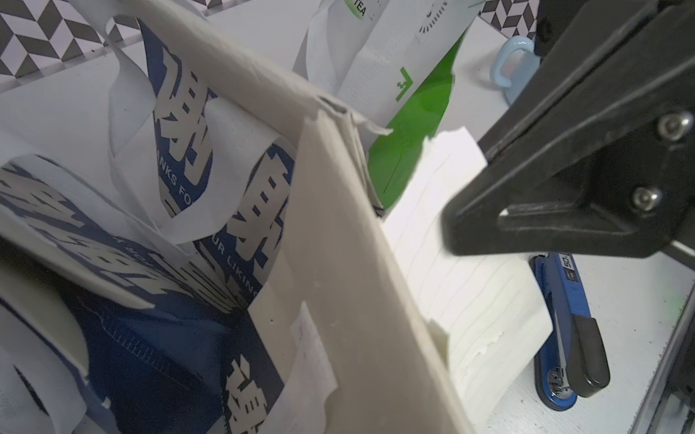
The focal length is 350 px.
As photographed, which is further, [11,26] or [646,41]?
[11,26]

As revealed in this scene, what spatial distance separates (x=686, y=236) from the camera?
0.104m

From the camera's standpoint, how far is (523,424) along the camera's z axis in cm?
29.1

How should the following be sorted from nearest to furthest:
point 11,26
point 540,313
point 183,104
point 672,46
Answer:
point 672,46 → point 540,313 → point 183,104 → point 11,26

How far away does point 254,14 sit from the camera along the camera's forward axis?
570 mm

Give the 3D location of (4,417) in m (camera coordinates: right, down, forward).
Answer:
(-0.169, 0.094, 0.174)

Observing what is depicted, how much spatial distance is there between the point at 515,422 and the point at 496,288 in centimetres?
25.7

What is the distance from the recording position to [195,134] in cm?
19.2

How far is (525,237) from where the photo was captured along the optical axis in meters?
0.104

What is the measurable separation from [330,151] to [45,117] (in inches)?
18.28

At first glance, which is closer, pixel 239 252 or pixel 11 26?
pixel 239 252

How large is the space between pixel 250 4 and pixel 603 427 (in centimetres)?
67.9

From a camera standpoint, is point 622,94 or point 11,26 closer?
point 622,94

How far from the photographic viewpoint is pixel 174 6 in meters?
0.139

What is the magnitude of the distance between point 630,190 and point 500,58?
462 mm

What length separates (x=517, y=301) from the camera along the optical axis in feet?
0.393

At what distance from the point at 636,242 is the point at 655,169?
0.080 ft

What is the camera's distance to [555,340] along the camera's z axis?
0.310 m

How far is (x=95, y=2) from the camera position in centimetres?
16.6

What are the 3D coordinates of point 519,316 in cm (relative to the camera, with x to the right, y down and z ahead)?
(6.4, 3.5, 12.2)

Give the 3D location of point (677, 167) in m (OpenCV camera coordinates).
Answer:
(0.092, -0.013, 0.092)

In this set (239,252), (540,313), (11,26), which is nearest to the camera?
(540,313)

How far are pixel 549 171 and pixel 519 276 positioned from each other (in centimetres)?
4.2
